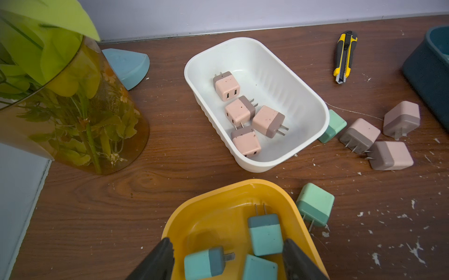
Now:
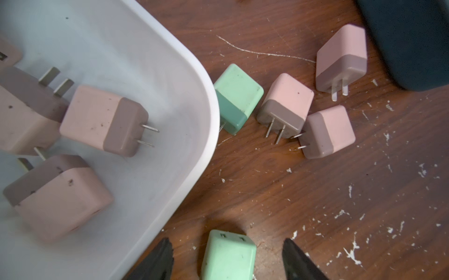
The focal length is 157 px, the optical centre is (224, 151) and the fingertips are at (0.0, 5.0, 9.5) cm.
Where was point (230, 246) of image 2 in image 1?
[319, 189]
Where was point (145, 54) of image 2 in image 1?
[291, 98]
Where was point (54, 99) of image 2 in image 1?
[254, 108]
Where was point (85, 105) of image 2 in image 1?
[265, 112]
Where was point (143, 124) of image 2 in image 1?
[281, 125]
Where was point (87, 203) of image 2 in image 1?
[257, 145]
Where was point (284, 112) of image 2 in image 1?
[359, 135]
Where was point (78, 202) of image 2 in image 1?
[255, 143]
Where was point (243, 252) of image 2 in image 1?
[326, 195]
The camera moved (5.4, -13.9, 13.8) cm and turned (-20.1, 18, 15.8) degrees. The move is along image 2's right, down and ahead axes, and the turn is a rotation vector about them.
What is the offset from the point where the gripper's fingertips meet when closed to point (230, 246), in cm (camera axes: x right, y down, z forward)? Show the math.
Match in image 1: (319, 189)
Lens distortion: small
With the camera's turn undone = (319, 189) rotated by (20.1, -18, -15.8) degrees = (260, 114)
Shift in y = 114 - 246 = -132 px
Pixels from centre = 114 - 151 = -37 px
Depth = (focal length · move down - pixels from centre · move ahead) / shift = (157 · (-13.9) - (-37) · 13.8) / (-132) = (-2182.3 - (-510.6)) / (-132) = -1671.7 / (-132) = 12.7 cm
Right of the camera ≈ 0.5 cm
Down from the camera ≈ 7.1 cm
From the fingertips = (right, down, depth) - fingertips = (0.5, 7.1, 12.7) - (0.0, 5.0, 9.5) = (0.5, 2.1, 3.2) cm
Between the fingers? no
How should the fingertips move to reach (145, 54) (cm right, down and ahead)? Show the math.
Match in image 1: (291, 98)
Lens distortion: small
With the camera's turn undone = (291, 98) rotated by (20.1, -18, -15.8) degrees = (219, 19)
Shift in x = 219 - 145 = 74 px
Pixels from centre = 219 - 224 = -5 px
Depth = (focal length · move right - pixels from centre · move ahead) / shift = (157 · 5.4 - (-5) · 13.8) / 74 = (847.8 - (-69)) / 74 = 916.8 / 74 = 12.4 cm
Right of the camera ≈ -6.3 cm
Down from the camera ≈ -7.2 cm
From the fingertips = (right, down, depth) - fingertips = (-6.3, -7.2, 12.4) - (0.0, 5.0, 9.5) = (-6.3, -12.2, 2.9) cm
Between the fingers? no
